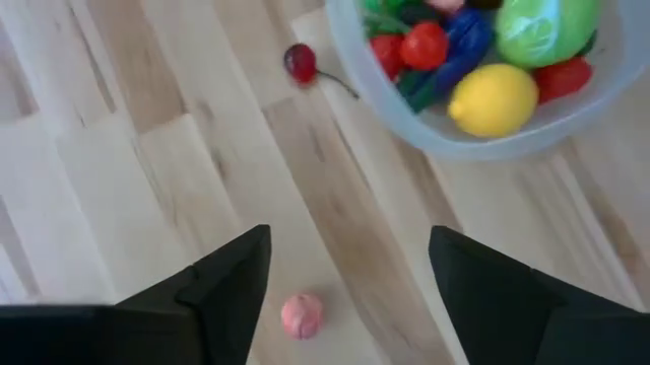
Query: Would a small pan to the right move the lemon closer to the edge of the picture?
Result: no
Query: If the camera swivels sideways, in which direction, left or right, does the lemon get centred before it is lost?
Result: right
